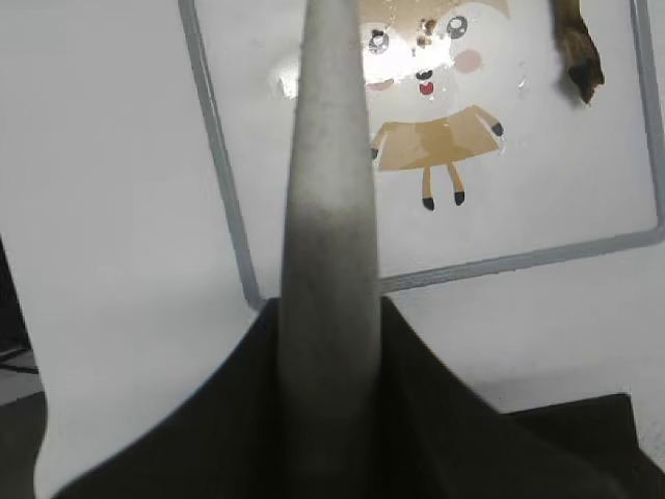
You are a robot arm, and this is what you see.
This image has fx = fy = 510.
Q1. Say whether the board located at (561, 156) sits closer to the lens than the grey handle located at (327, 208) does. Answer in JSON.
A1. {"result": false}

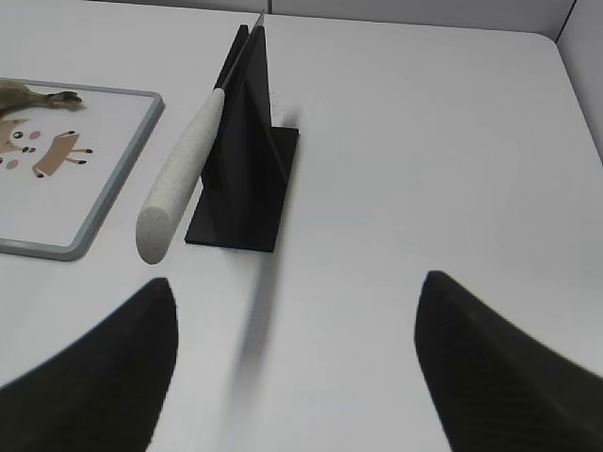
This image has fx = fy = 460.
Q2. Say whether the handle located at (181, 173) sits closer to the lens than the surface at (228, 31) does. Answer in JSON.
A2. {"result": true}

